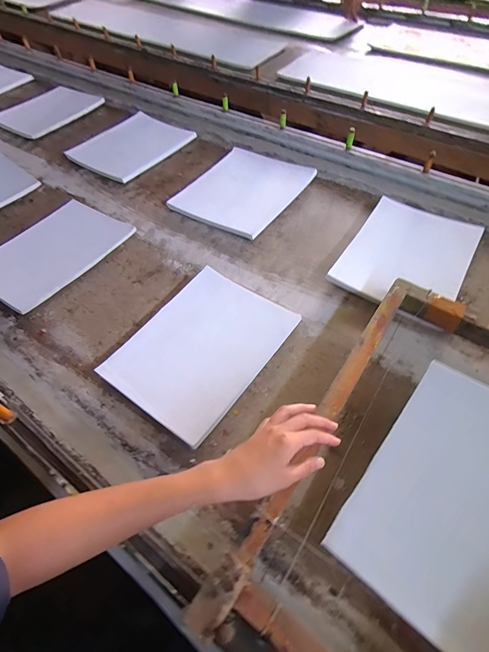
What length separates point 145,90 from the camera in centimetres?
112.3

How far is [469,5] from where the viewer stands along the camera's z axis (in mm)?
1502

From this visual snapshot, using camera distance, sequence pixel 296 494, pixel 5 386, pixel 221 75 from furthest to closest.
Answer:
pixel 221 75, pixel 5 386, pixel 296 494

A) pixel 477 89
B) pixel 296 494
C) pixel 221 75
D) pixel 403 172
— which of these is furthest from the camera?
pixel 221 75

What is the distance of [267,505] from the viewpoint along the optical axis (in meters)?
0.378

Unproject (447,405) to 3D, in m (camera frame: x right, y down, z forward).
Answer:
(0.253, 0.099, 0.419)

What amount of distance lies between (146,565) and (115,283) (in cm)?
46.0

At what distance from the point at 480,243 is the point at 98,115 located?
1.115 meters

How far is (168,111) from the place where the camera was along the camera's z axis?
3.414 feet

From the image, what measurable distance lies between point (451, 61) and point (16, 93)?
1557mm

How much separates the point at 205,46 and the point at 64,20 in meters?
0.884

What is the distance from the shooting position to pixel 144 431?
478 mm

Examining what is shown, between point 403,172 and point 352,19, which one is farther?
point 352,19

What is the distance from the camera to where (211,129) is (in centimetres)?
98.1

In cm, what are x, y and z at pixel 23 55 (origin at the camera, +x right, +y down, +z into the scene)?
(-83.2, -101.8, 127.1)

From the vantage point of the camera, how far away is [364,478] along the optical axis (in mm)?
403

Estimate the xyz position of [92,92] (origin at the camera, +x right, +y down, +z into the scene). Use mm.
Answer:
(-503, -772, 1115)

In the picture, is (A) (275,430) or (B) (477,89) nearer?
(A) (275,430)

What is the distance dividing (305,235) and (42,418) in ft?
1.894

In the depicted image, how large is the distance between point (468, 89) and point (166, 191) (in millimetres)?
1064

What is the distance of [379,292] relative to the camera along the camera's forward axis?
59.7 centimetres

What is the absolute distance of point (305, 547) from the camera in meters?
0.394

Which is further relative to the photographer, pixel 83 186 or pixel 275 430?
pixel 83 186
